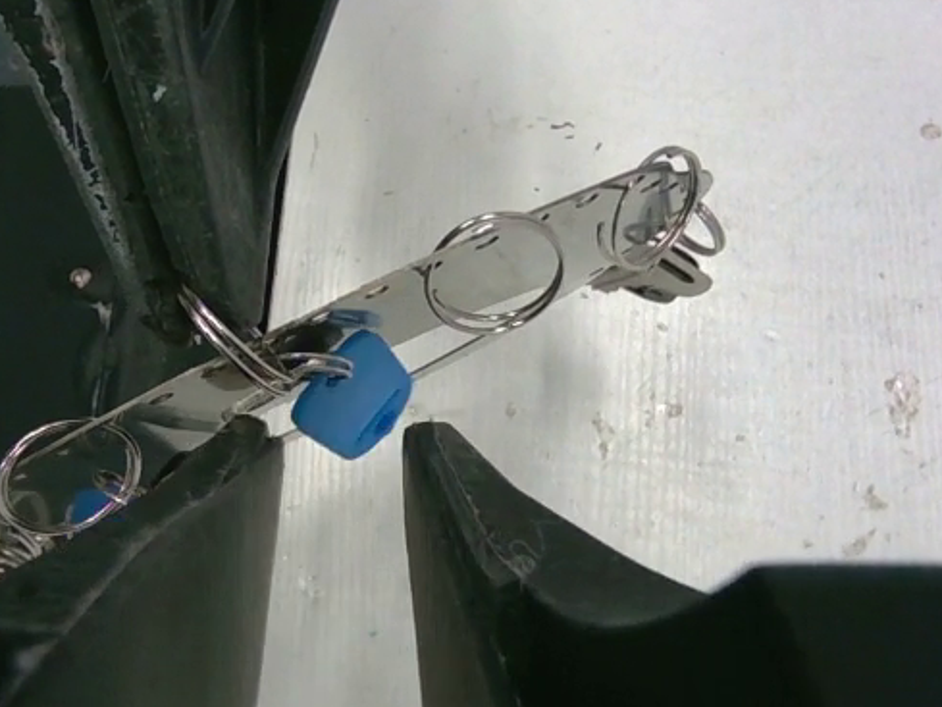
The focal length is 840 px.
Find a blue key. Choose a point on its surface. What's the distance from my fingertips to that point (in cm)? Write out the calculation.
Where the fingertips would meet: pixel (337, 438), depth ≈ 14.9 cm
Blue key: pixel (345, 409), depth ≈ 13.6 cm
Ahead = object depth - fingertip depth = 13.6 - 14.9 = -1.3 cm
Right of the fingertips ≈ 0.2 cm
Down from the fingertips ≈ -0.6 cm
Distance = √(ahead² + right² + down²) = √((-1.3)² + 0.2² + (-0.6)²) = 1.4 cm
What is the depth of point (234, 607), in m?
0.12
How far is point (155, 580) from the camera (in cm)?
7.9
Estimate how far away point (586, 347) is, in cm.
30.4
